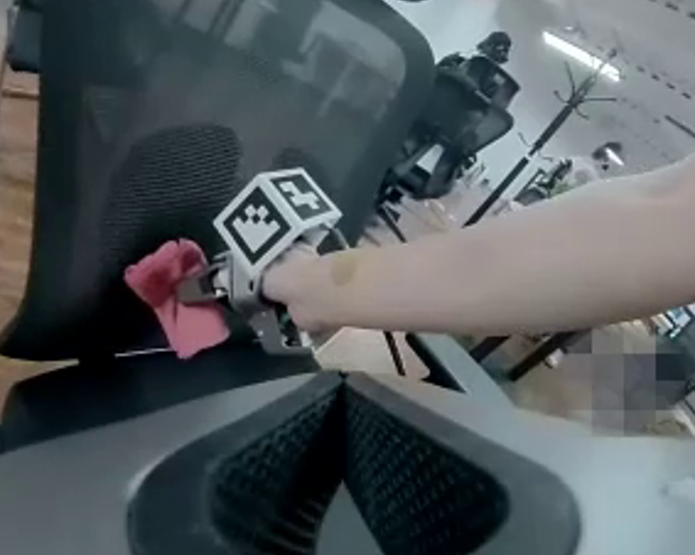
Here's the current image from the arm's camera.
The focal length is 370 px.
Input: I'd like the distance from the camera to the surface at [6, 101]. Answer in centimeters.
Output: Looks like 111.0 cm.
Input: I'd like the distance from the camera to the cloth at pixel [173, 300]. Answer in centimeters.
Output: Looks like 39.1 cm.
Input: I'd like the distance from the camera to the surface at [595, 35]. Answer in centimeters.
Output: Looks like 318.8 cm.
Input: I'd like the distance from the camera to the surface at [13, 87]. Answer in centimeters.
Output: Looks like 116.8 cm.
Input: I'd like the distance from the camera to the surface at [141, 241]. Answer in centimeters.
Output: Looks like 35.7 cm.
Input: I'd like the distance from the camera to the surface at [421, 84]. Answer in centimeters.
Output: Looks like 51.9 cm.
